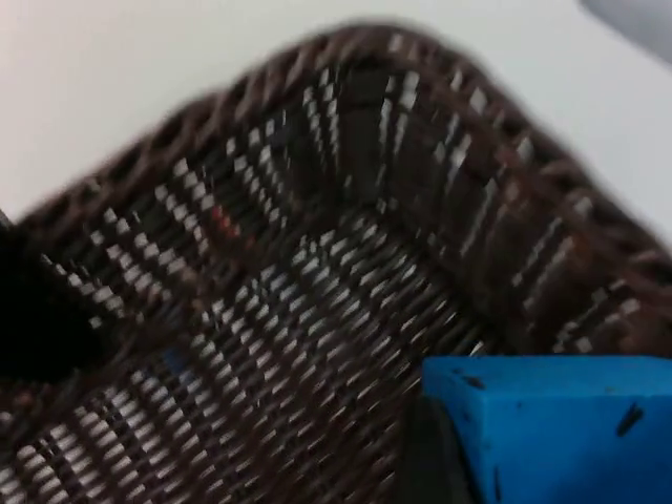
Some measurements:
[request] Tell me how far into the scene the point at (x=547, y=44) sits, measured from the camera. [centimetres]
[reply] 50.6
[request] distance from camera to the point at (x=644, y=88) in centimetres?
[reply] 49.2
[request] How far from the camera would you say the point at (x=312, y=28) is in centimetres?
[reply] 50.3
[request] please estimate depth for the point at (x=48, y=106)
[centimetres]
[reply] 46.2
[request] How much is the distance from the point at (x=48, y=106) to the point at (x=547, y=44) in centimetres?
[reply] 37.8
